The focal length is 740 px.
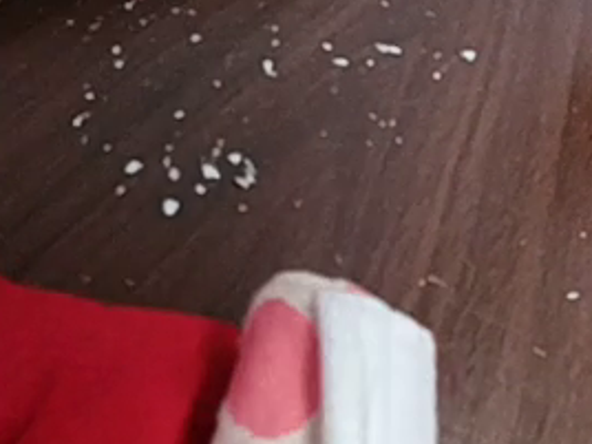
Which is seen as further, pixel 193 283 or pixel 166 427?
pixel 193 283

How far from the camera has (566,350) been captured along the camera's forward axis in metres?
0.16

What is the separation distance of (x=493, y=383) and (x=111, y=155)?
0.09 meters

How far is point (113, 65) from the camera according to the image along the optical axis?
0.18 metres

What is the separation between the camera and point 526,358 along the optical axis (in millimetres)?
156

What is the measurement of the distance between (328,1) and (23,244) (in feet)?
0.46

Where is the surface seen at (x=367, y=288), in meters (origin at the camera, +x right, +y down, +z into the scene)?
(0.015, 0.014, 0.154)

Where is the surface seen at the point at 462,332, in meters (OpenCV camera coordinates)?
(0.036, 0.023, 0.154)

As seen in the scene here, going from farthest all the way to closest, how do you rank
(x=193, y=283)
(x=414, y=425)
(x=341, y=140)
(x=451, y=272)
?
(x=341, y=140), (x=451, y=272), (x=193, y=283), (x=414, y=425)

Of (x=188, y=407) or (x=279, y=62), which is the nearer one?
(x=188, y=407)

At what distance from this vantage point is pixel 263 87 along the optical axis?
0.19m

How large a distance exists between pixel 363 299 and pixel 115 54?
0.11 metres

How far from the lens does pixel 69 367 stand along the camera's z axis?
0.338 feet

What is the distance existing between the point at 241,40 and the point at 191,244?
0.258ft

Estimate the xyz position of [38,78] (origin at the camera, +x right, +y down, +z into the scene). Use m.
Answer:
(-0.060, -0.035, 0.167)

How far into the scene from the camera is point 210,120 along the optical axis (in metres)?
0.17

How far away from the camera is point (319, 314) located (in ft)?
0.33

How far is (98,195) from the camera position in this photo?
14.8 cm

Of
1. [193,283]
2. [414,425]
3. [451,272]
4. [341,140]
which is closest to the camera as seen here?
[414,425]

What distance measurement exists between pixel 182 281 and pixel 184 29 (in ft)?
0.28

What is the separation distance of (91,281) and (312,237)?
4.9 cm

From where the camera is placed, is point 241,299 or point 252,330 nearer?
point 252,330

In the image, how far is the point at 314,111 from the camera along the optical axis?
191 millimetres
